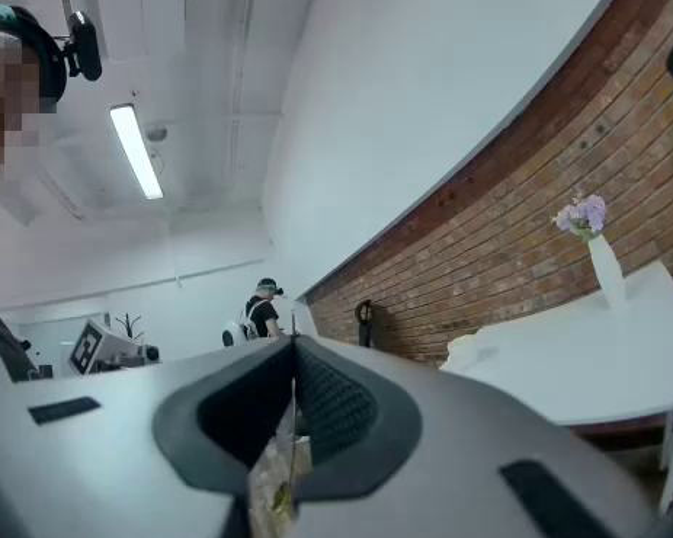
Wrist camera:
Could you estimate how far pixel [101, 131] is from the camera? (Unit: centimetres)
Roughly 113.7 cm from the viewpoint.
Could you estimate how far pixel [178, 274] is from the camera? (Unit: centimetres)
Roughly 252.9 cm from the viewpoint.
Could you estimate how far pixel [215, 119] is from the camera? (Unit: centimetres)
Roughly 165.3 cm from the viewpoint.
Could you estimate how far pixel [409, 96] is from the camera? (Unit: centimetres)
Roughly 82.4 cm from the viewpoint.
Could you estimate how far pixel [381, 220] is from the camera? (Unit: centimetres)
Roughly 125.3 cm from the viewpoint.
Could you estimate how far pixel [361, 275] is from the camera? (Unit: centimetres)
Roughly 181.9 cm from the viewpoint.
